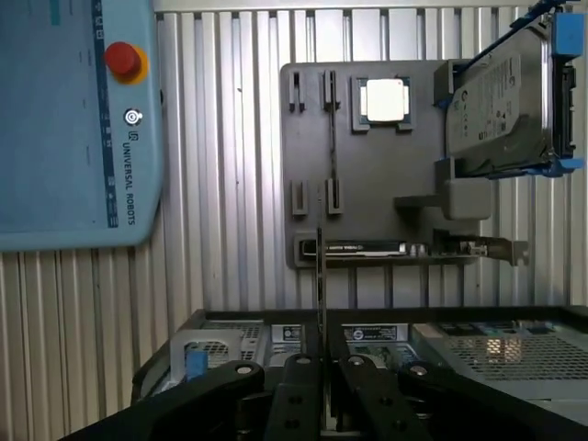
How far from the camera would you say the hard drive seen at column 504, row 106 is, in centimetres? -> 27.6 cm
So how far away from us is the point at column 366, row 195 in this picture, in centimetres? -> 38.2 cm
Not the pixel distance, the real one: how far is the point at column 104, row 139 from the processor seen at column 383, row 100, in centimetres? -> 27.9 cm
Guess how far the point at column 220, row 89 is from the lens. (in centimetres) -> 38.9 cm
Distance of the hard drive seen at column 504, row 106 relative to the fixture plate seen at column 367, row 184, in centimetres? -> 14.4 cm
